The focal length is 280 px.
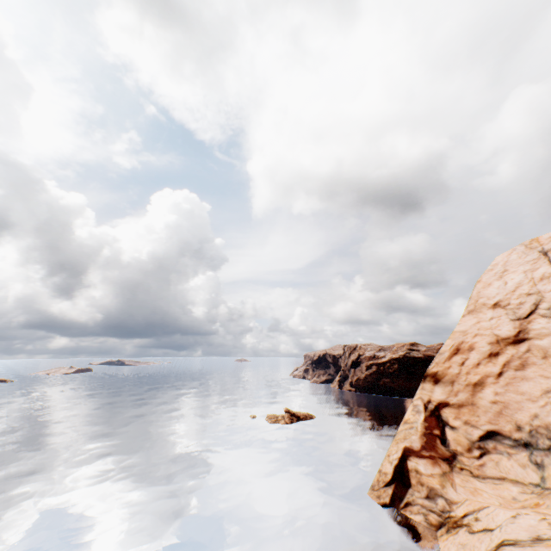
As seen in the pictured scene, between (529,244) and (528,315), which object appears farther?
(529,244)

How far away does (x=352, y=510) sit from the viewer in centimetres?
2455

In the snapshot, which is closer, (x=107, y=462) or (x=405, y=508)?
(x=405, y=508)

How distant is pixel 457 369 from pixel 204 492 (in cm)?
3124

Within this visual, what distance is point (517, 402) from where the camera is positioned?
2698cm

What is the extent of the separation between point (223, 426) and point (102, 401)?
44.7 m

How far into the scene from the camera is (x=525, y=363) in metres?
28.0

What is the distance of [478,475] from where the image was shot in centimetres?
2561

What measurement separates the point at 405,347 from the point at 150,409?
227ft

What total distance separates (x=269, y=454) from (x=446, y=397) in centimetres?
2383

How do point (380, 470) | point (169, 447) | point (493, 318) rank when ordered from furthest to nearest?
point (169, 447), point (493, 318), point (380, 470)

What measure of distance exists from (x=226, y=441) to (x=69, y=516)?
22.2 metres

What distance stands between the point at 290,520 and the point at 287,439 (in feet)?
69.3

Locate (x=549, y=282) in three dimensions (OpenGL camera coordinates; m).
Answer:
(29.67, -0.79, -29.81)

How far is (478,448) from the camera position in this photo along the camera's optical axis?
27781 millimetres

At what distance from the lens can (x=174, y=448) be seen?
131 ft

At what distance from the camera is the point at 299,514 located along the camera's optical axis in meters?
23.9

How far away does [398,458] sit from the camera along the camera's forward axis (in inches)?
1077

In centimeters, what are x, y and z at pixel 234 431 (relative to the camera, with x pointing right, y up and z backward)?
(-707, -2703, -4766)

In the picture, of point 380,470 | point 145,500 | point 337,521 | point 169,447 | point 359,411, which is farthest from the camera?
point 359,411

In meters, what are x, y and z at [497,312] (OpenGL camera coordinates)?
(26.81, -4.42, -33.31)

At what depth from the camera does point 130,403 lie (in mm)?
72375
